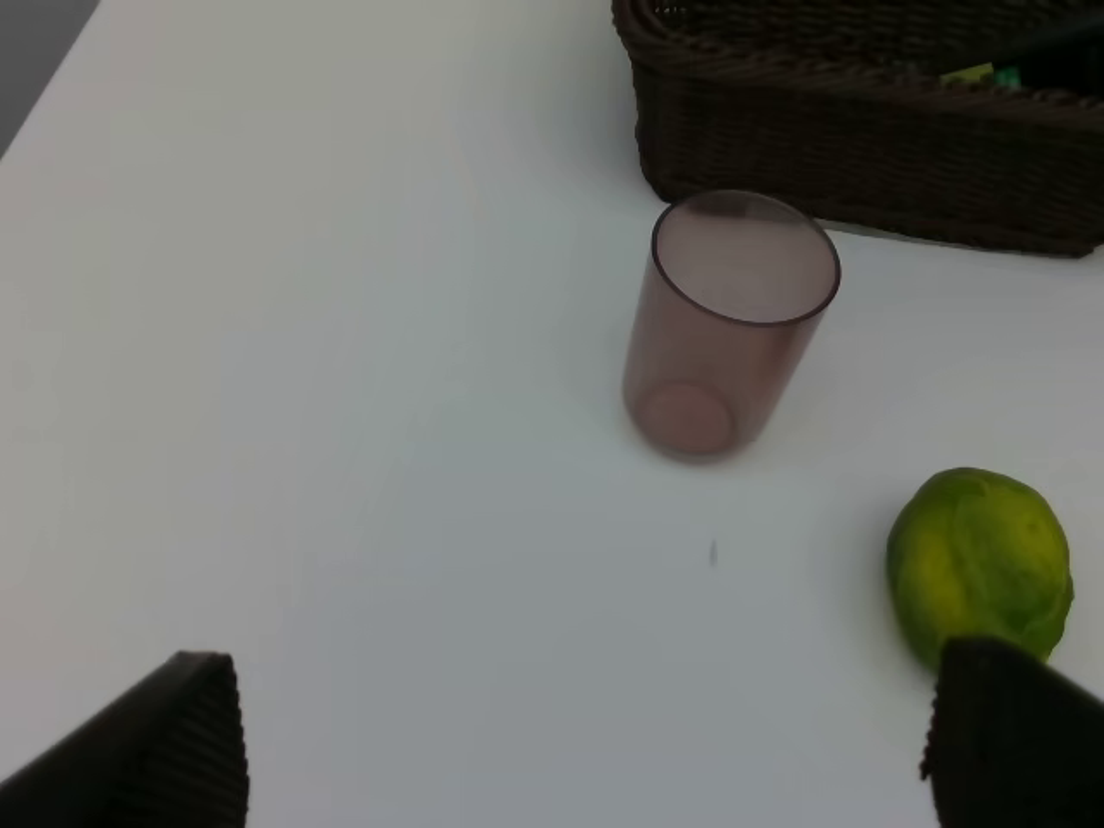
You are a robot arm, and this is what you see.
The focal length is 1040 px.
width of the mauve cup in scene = 0.066 m.
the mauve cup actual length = 0.108 m.
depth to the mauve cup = 0.355 m.
